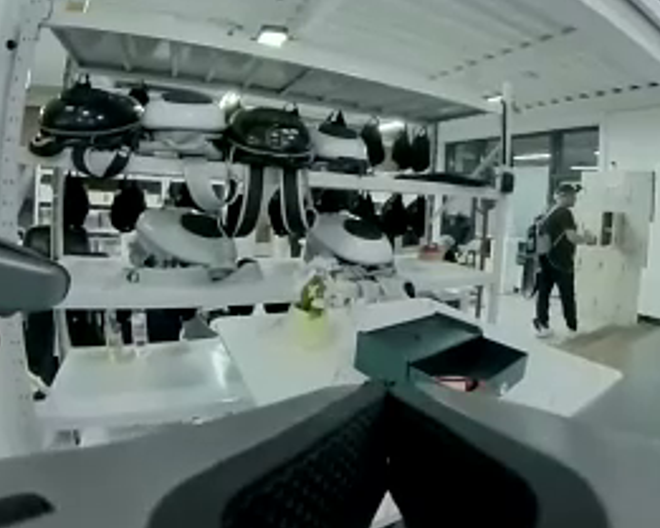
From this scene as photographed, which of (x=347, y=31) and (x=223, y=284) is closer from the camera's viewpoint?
(x=223, y=284)

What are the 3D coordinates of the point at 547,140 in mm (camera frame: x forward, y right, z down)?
(4828, 3176, -1766)

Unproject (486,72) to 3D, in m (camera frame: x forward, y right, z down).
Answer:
(3.643, 1.710, -2.113)

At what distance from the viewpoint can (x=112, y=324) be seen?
5.684ft

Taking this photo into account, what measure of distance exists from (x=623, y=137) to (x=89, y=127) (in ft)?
16.847

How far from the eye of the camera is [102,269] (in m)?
1.479

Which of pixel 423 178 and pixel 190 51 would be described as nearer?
pixel 190 51

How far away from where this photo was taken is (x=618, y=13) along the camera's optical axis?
1792 mm

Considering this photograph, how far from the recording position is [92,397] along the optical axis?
53.34 inches

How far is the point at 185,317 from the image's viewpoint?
2076mm

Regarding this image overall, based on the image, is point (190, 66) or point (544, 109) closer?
point (190, 66)

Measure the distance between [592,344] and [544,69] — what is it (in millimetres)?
2919

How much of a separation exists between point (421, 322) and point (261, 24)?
11.058 feet

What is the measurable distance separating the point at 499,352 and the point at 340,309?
0.360m

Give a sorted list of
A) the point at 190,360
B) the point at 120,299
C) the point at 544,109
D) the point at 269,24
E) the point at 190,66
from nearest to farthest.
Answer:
the point at 120,299, the point at 190,66, the point at 190,360, the point at 269,24, the point at 544,109

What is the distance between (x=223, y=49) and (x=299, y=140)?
16.30 inches

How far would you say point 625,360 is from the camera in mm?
2457

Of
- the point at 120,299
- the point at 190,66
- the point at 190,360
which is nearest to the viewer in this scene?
the point at 120,299

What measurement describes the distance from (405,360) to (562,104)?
5.315 metres

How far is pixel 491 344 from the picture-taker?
31.07 inches

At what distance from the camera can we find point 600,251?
3.809 m

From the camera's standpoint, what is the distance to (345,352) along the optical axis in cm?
87.2

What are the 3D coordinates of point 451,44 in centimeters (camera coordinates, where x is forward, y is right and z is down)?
(321.1, 115.2, -214.3)
